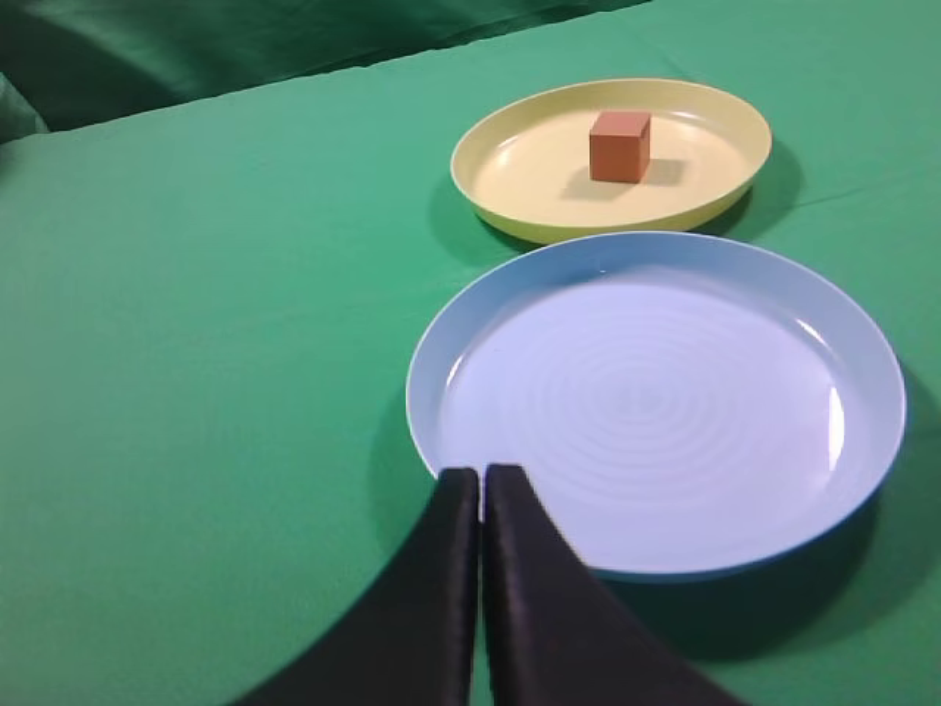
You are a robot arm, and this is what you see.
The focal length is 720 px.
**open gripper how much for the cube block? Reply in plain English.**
Just about 3.6 cm.

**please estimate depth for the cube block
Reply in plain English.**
The depth is 45.0 cm.

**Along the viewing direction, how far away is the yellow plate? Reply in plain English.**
46.0 cm.

